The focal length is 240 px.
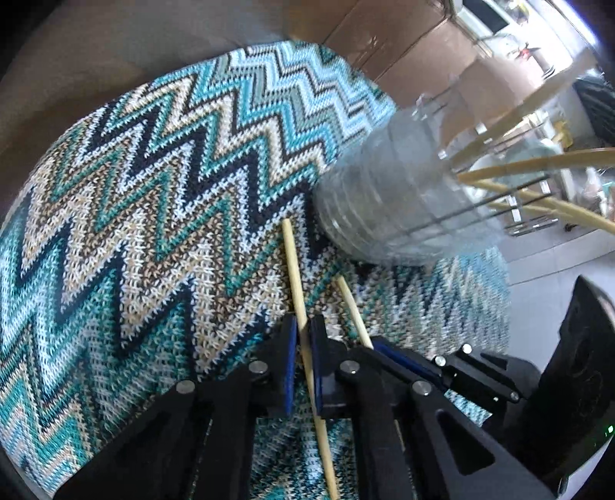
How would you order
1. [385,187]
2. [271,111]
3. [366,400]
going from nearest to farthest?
[366,400], [385,187], [271,111]

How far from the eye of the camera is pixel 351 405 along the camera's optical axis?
0.220 feet

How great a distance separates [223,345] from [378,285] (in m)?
0.112

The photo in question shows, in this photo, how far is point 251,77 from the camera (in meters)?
0.159

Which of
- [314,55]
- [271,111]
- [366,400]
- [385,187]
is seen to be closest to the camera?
[366,400]

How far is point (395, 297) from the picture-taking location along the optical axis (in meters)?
0.168

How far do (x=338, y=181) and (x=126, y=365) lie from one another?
0.478ft

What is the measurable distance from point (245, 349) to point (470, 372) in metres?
0.132

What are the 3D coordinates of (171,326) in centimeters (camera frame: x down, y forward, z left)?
(3.2, 9.5, 6.2)

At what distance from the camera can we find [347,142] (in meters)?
0.194

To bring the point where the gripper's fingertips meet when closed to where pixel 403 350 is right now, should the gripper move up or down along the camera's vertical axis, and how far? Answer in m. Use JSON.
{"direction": "down", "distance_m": 0.020}

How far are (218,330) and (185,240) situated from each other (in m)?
0.048

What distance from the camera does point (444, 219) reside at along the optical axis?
0.091 metres

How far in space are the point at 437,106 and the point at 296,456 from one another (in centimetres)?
19.0

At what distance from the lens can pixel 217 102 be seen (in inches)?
5.41

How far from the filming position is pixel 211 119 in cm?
13.2

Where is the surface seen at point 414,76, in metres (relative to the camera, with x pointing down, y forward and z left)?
(-0.682, 0.614, -0.414)

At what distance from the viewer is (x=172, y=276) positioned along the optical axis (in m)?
0.102

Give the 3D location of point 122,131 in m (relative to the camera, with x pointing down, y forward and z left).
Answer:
(-0.080, 0.098, 0.114)

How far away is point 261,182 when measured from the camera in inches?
5.47

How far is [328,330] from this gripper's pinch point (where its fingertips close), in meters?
0.016

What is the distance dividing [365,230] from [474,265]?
24.9 cm

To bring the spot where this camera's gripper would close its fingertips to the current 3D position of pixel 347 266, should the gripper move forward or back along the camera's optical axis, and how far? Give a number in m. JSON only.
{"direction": "forward", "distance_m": 0.023}

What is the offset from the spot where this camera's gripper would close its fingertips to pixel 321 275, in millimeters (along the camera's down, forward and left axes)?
(-25, 11, -11)

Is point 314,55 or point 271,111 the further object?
point 314,55

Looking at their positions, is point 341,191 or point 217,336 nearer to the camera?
point 217,336

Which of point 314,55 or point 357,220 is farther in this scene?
point 314,55
